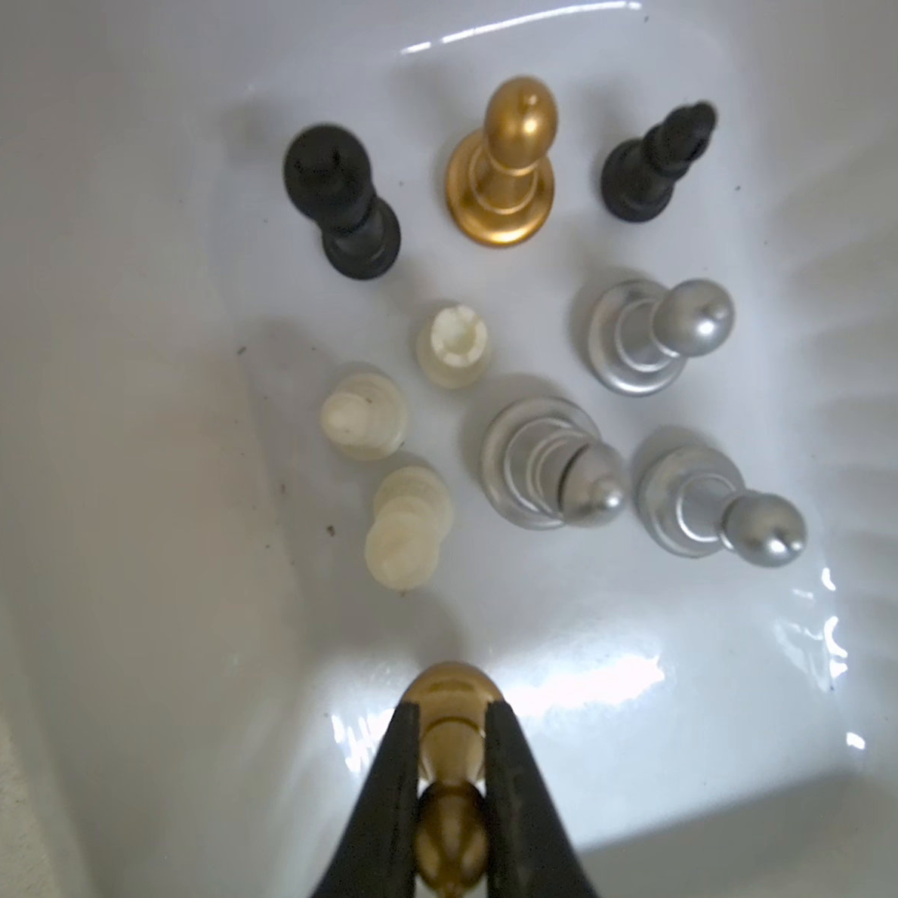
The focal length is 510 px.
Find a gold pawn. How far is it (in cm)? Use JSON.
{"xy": [499, 171], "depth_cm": 9.7}
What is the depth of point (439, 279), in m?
0.12
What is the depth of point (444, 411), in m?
0.13
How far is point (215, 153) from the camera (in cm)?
11.7
